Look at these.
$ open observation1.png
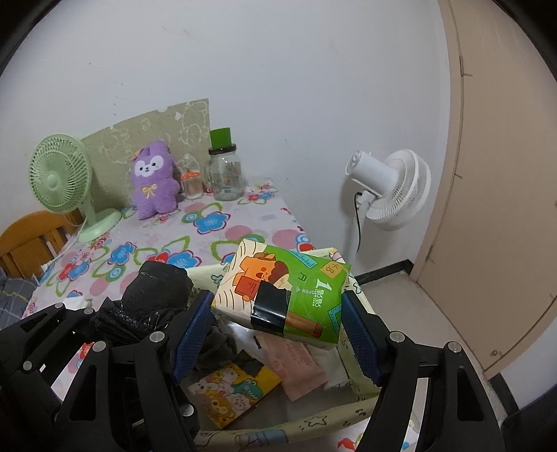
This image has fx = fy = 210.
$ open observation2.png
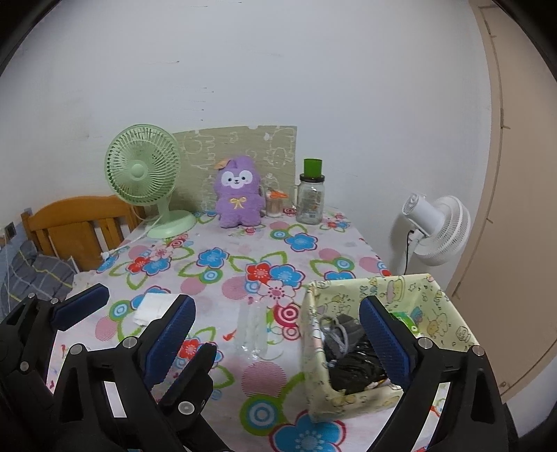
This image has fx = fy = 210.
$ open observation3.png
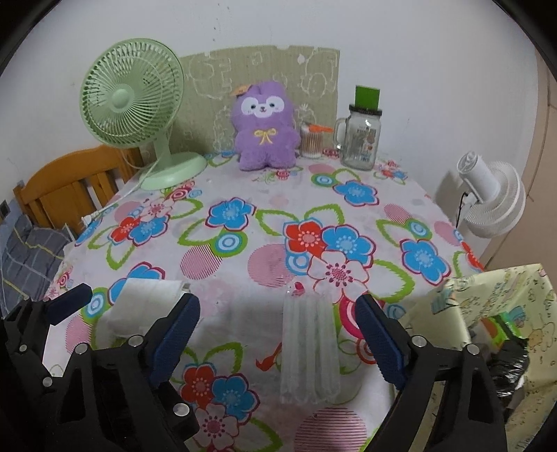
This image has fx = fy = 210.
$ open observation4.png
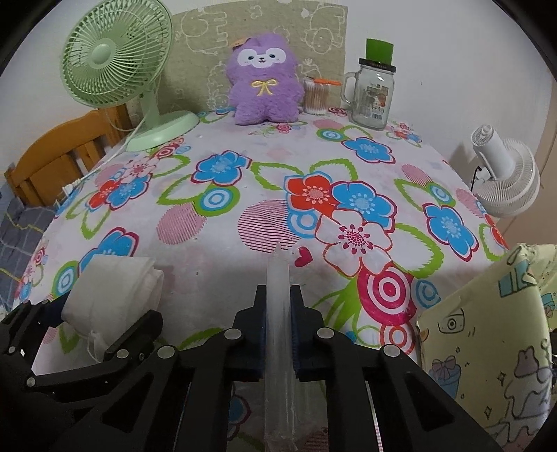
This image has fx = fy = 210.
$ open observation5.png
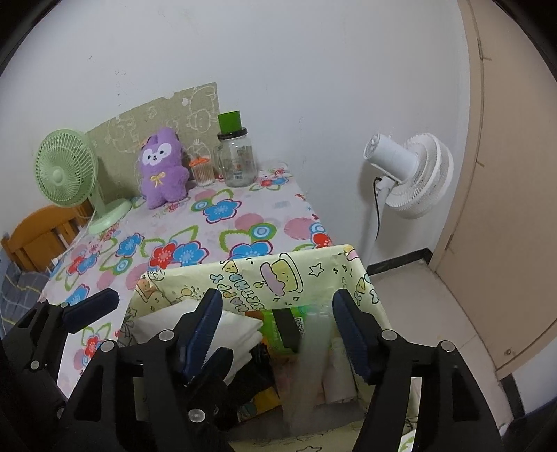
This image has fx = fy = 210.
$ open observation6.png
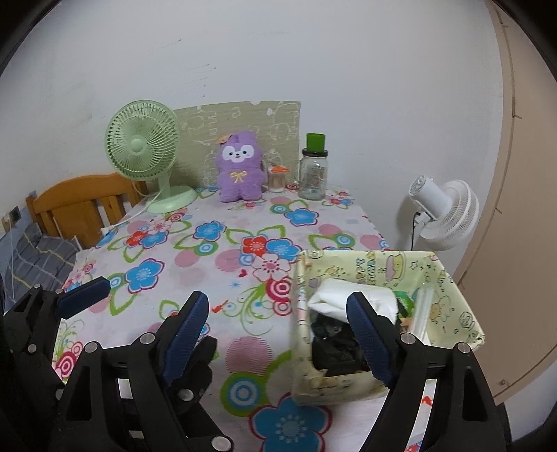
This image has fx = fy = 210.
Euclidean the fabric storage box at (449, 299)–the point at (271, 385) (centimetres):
23.4
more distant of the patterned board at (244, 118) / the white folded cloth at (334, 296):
patterned board
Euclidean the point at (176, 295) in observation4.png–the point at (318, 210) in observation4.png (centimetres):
14.4
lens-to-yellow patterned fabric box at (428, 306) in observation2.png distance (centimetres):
24.6
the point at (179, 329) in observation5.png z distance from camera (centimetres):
7.6
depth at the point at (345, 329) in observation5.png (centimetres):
8.9
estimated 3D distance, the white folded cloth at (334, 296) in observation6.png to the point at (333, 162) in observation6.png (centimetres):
60.0
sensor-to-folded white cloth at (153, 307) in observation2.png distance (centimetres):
30.3
